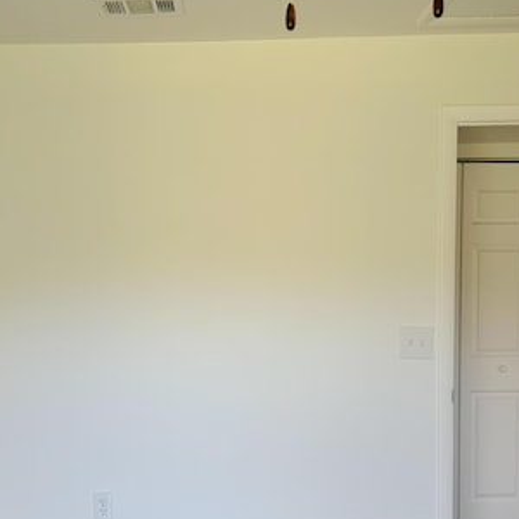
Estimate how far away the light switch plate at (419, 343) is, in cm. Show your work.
Edges: (399, 343), (433, 343)
Physical span ≈ 14.6 cm
Span in pixels = 433 - 399 = 34 px
Focal length ≈ 640 px
Depth = focal length * physical span / span in pixels = 640 * 14.6 / 34 = 274.8 cm
